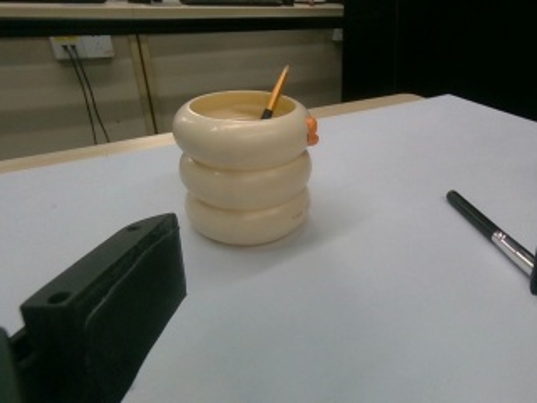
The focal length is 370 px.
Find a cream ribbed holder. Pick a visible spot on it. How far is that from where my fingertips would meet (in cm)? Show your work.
Where the fingertips would meet: pixel (351, 225), depth ≈ 11.4 cm
Cream ribbed holder: pixel (245, 160), depth ≈ 24.0 cm
Forward = object depth − fingertip depth = 24.0 − 11.4 = 12.6 cm
Right of the fingertips ≈ -5.9 cm
Down from the fingertips ≈ -3.5 cm
Distance = √(forward² + right² + down²) = √(12.6² + (-5.9)² + (-3.5)²) = 14.3 cm
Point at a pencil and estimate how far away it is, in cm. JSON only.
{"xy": [274, 98], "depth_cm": 29.3}
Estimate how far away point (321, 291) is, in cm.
24.8
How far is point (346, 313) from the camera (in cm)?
23.3
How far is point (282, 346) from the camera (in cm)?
21.0
